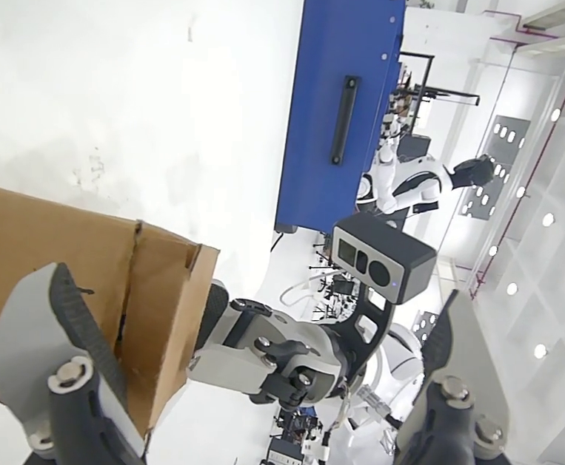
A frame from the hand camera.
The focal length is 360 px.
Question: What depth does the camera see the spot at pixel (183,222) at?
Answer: Around 319 mm.

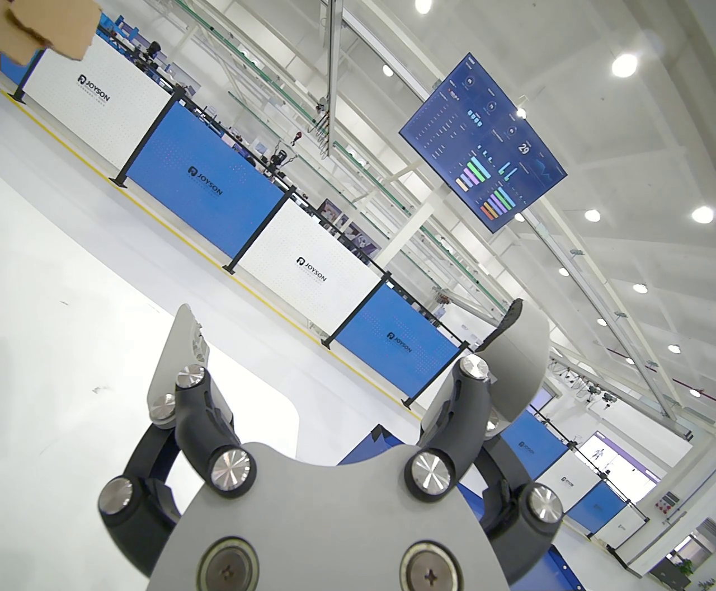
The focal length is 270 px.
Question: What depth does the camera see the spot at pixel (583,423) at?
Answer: Around 5040 mm.

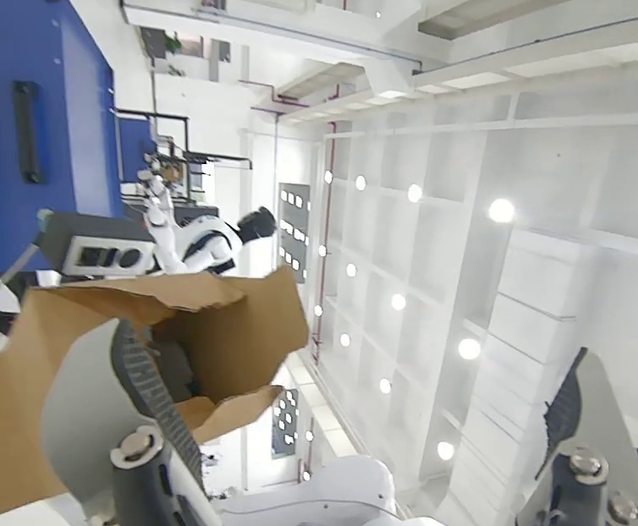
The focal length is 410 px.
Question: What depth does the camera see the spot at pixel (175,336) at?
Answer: Around 223 mm.

